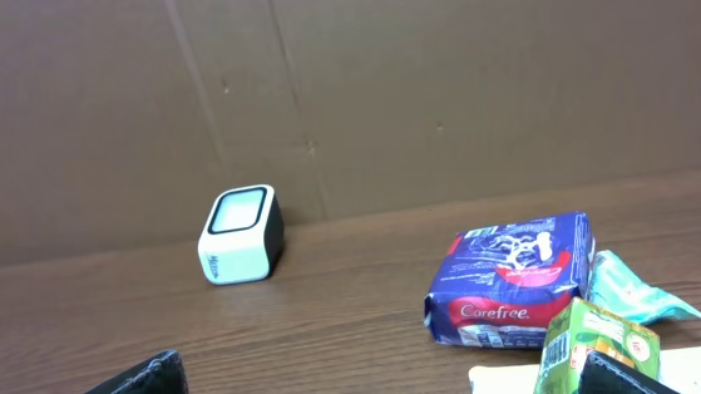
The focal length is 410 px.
[request] Would moving the gripper 0.47 m in its pointing direction leave it still before the teal packet?
[reply] No.
[request] Would moving the gripper 0.4 m in its pointing direction leave it still before the purple Carefree pack?
[reply] No.
[request] Say whether the arm needs to shift left or right to align with the teal packet.
[reply] right
[request] left or right for the purple Carefree pack
[reply] right
